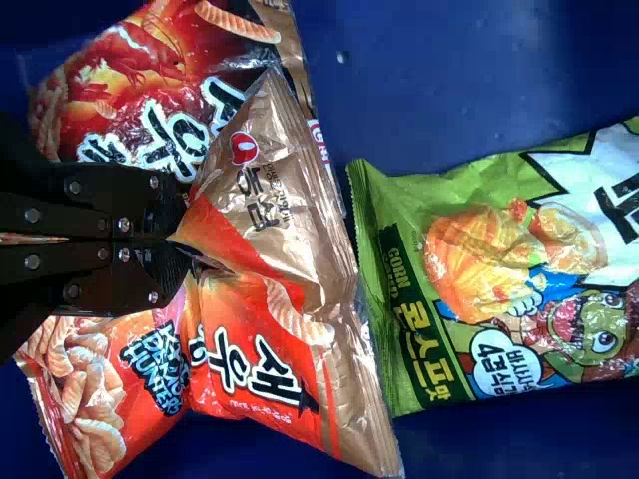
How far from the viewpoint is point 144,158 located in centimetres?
18.4

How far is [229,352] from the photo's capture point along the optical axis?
0.168 m

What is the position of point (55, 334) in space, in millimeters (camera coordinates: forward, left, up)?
(167, 115, -42)

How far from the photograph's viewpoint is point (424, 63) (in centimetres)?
23.2

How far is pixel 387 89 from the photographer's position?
235 mm

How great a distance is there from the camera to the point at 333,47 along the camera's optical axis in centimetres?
23.6

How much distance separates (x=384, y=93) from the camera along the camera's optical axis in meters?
0.236

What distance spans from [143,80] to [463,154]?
178 millimetres

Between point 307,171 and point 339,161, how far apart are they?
0.104 m

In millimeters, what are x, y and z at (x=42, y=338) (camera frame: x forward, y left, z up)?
(167, 121, -44)

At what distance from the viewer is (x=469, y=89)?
0.231 metres

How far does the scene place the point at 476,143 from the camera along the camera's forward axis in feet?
0.767

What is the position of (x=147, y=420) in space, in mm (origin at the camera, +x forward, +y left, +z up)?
(176, 80, -83)

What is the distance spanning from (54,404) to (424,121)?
23.7 cm

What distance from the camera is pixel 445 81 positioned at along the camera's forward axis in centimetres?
23.2
